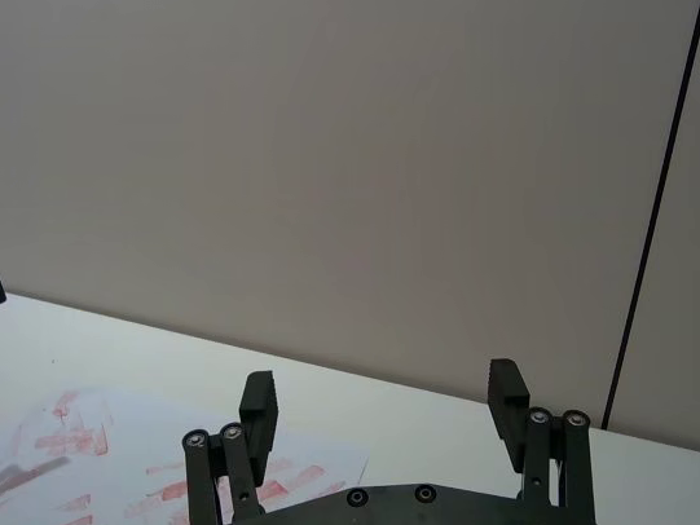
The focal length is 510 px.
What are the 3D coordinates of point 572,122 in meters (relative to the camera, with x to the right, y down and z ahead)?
(0.150, -0.094, 0.334)

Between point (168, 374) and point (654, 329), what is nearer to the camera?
point (654, 329)

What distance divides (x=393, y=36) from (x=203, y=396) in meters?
0.34

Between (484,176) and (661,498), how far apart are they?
10.48 inches

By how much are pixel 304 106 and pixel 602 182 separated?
0.23 metres

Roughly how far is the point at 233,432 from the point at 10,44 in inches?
20.04

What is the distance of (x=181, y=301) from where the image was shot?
21.44 inches

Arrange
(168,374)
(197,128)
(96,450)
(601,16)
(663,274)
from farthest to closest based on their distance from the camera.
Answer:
(168,374), (197,128), (96,450), (663,274), (601,16)

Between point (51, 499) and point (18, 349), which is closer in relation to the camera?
point (51, 499)

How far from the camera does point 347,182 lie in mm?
417

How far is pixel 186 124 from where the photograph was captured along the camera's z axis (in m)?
0.45

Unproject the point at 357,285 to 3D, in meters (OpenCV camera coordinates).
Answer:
(0.007, 0.020, 0.457)

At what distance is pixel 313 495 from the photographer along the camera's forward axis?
372 millimetres

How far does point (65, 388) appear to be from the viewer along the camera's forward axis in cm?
46.9

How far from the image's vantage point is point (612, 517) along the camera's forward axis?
1.148 feet

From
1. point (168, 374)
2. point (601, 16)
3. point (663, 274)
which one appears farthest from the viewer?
point (168, 374)

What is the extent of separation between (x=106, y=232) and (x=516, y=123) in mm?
425

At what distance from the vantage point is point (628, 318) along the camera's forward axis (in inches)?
14.99

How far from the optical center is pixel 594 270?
14.68 inches

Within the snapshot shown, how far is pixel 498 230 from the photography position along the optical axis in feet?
1.27

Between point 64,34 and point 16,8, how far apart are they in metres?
0.05

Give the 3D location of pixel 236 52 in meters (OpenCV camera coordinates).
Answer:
(-0.090, -0.167, 0.402)

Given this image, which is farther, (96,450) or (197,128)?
(197,128)
